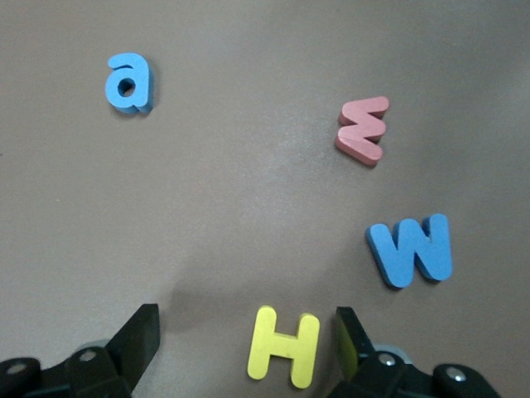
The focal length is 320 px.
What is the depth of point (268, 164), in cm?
17.0
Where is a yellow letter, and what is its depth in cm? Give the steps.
Location: (299, 347)
Endpoints: (251, 341), (316, 353)
Apparent size = sqrt((316 - 251)^2 + (353 - 341)^2) = 66 px
True size ≈ 3.0 cm
Distance from the camera = focal length * true size / apparent size = 320 * 3.0 / 66 = 14.5 cm
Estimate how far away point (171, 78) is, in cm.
18.1
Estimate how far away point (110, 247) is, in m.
0.16
